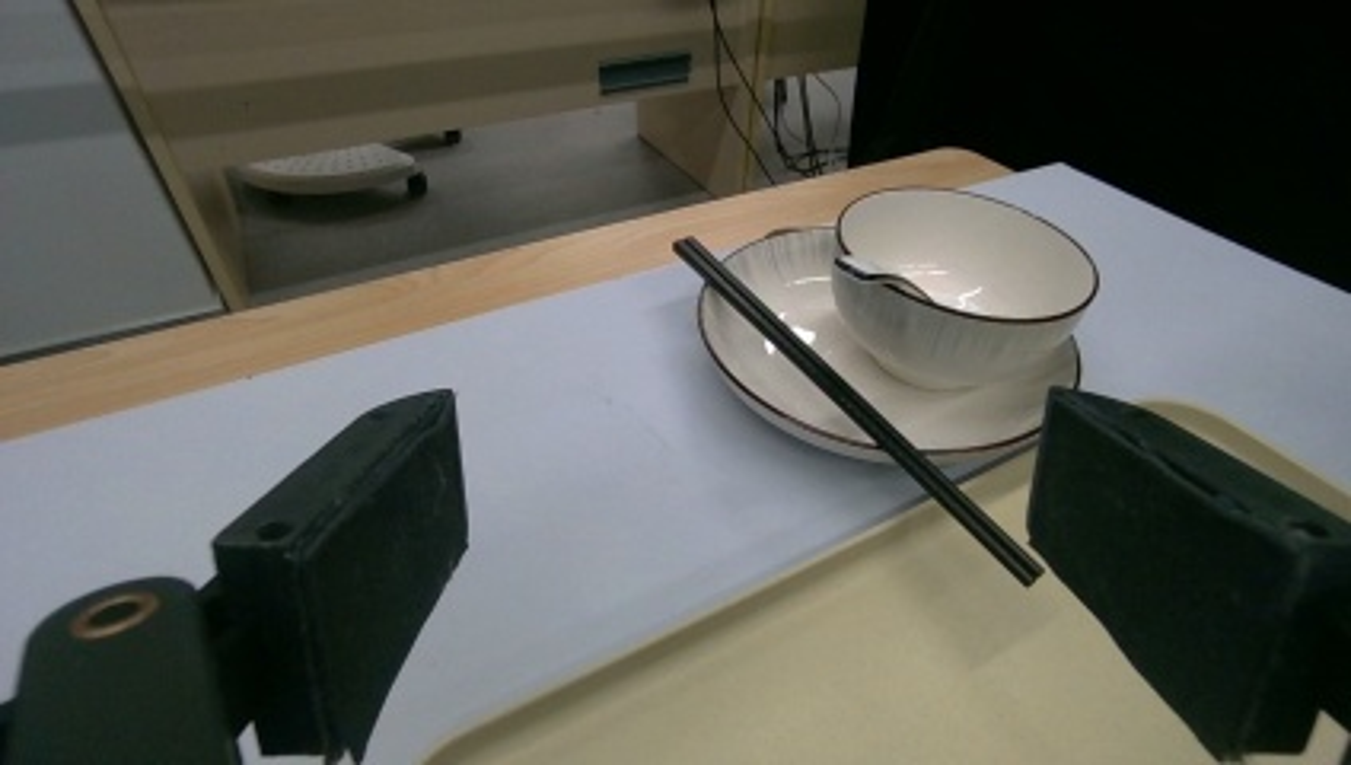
the bowl near (963,282) width estimate (cm)	11.2
viewer distance to the bowl near (963,282) (cm)	35.4
lens-to-white plate distance (cm)	31.4
depth of the thin black chopstick (cm)	27.8
